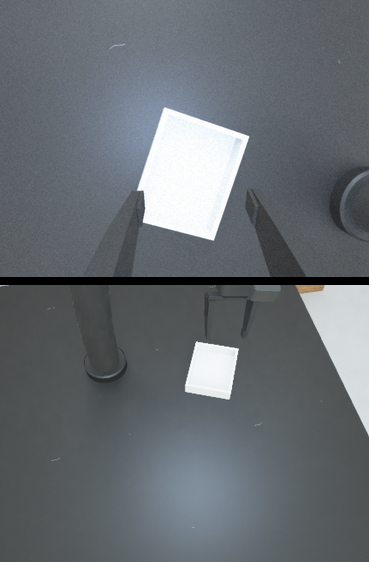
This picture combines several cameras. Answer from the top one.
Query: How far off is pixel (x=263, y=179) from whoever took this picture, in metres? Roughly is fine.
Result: ~0.29 metres
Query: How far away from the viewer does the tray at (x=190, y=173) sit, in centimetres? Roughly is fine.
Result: ~27 centimetres
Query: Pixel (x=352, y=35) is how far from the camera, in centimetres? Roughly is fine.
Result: ~29 centimetres
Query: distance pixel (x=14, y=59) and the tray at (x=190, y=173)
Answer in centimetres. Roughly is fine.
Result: ~21 centimetres
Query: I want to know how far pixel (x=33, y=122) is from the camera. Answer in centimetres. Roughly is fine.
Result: ~24 centimetres
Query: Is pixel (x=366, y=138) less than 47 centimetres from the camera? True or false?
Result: True
